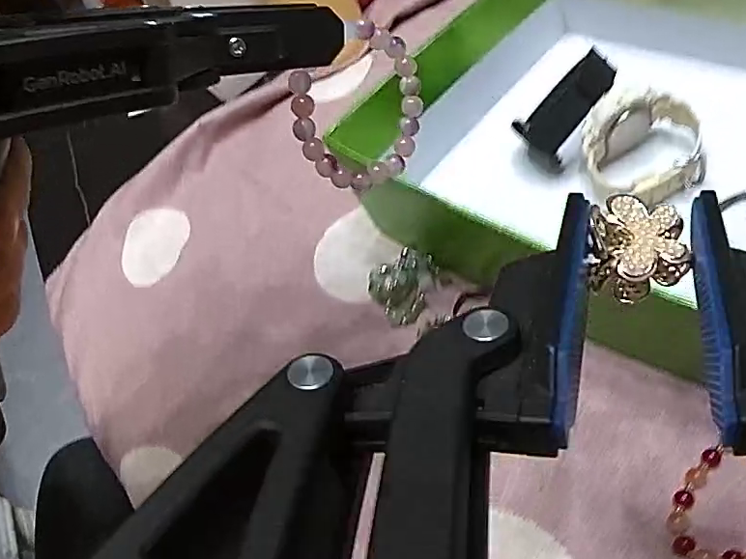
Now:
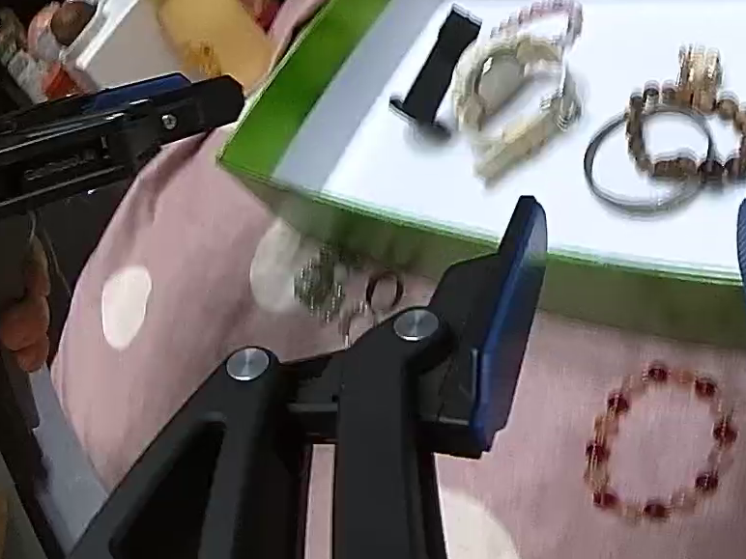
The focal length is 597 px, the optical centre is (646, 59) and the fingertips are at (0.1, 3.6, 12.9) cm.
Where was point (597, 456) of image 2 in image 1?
[683, 504]
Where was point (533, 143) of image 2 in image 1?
[656, 198]
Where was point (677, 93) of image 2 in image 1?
out of view
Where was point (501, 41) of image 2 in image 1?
[642, 95]
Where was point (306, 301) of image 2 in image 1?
[380, 301]
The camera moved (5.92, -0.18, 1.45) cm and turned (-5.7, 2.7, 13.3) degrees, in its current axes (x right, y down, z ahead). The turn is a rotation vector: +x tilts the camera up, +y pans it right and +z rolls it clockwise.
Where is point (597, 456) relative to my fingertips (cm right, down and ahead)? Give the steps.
In image 1: (683, 504)
Lens distortion: too large to triangulate
Depth by eye: about 18.1 cm
Right of the camera: about -1.8 cm
Down from the camera: about 14.4 cm
From the fingertips = (right, down, depth) - fingertips = (-1.8, 14.4, 18.1) - (0.1, 3.6, 12.9) = (-1.9, 10.8, 5.2) cm
Between the fingers? no
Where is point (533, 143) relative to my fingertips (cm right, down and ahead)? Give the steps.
In image 1: (656, 198)
Lens distortion: small
Without the rotation = (656, 198) rotated by (5.7, -2.7, -13.3) degrees = (653, 134)
Shift in x = 653 - 533 = 120 px
Pixels from centre = 653 - 646 = 7 px
Depth = (focal length * move right - pixels from centre * move ahead) / shift = (597 * 5.92 - 7 * 1.45) / 120 = (3534.24 - 10.15) / 120 = 3524.09 / 120 = 29.4 cm
Right of the camera = (x - centre x) * depth / focal length = (533 - 646) * 29.4 / 597 = -5.6 cm
Down from the camera = (y - centre y) * depth / focal length = (143 - 59) * 29.4 / 597 = 4.1 cm
From the fingertips = (right, down, depth) - fingertips = (-5.6, 4.1, 29.4) - (0.1, 3.6, 12.9) = (-5.7, 0.5, 16.5) cm
Between the fingers? no
